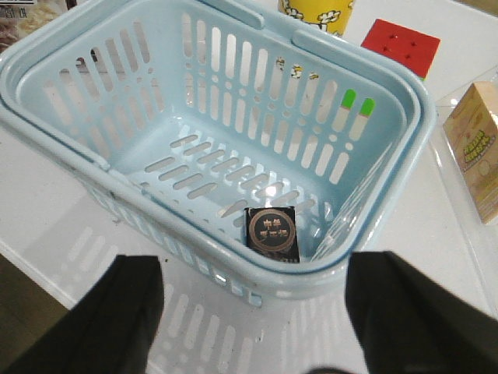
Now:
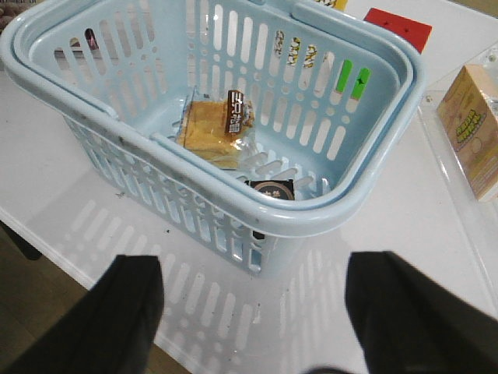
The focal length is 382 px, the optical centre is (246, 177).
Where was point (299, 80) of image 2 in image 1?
[300, 106]
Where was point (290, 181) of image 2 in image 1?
[291, 208]
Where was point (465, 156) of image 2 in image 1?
[473, 177]
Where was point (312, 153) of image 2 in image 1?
[314, 175]
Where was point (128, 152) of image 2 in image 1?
[120, 204]
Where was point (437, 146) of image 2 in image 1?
[443, 164]
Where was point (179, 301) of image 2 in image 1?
[178, 335]
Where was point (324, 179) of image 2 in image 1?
[326, 203]
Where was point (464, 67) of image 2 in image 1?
[473, 85]
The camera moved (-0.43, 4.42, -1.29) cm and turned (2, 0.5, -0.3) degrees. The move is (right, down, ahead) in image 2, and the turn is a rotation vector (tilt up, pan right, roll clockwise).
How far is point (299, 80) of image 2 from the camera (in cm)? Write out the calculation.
Same point in image 1: (300, 106)
Lens distortion: small
Without the rotation = (300, 106) rotated by (-2, -0.5, 0.3) degrees = (297, 120)
Shift in y = 120 - 80 = 40 px
Pixels from centre = 120 - 177 = -57 px
Depth = (focal length · move down - pixels from centre · move ahead) / shift = (382 · 4.42 - (-57) · (-1.29)) / 40 = (1688.44 - 73.53) / 40 = 1614.91 / 40 = 40.4 cm
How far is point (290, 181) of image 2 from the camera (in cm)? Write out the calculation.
Same point in image 1: (291, 208)
Lens distortion: small
Without the rotation = (291, 208) rotated by (-2, -0.5, 0.3) degrees = (288, 222)
Shift in y = 222 - 181 = 41 px
Pixels from centre = 222 - 177 = 45 px
Depth = (focal length · move down - pixels from centre · move ahead) / shift = (382 · 4.42 - 45 · (-1.29)) / 41 = (1688.44 - (-58.05)) / 41 = 1746.49 / 41 = 42.6 cm
